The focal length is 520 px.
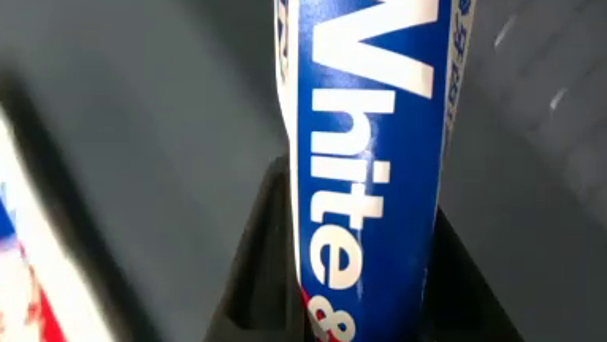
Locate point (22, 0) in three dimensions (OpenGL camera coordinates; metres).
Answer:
(-0.154, 0.093, -0.287)

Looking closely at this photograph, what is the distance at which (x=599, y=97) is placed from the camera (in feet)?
0.803

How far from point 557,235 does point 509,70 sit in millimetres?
92

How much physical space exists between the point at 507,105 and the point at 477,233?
0.263 ft

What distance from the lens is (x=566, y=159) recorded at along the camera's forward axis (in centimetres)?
27.7

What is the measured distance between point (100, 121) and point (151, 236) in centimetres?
6.7

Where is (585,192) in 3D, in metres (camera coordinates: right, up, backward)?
(0.149, -0.011, -0.272)

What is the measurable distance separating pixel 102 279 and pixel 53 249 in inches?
1.65

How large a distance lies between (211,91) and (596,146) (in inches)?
7.77

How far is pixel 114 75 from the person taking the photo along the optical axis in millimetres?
273

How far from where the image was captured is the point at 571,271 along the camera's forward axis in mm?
254

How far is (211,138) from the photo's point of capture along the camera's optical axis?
0.263 meters

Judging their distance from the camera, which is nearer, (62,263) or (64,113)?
(62,263)

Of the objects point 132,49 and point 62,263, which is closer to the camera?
point 62,263

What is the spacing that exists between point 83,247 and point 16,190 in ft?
0.147

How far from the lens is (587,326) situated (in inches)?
9.61

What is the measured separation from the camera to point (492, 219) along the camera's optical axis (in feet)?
0.857

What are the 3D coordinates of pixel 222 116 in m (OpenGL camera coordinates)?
(-0.041, 0.028, -0.269)

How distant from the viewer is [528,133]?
284 millimetres

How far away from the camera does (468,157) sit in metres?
0.274
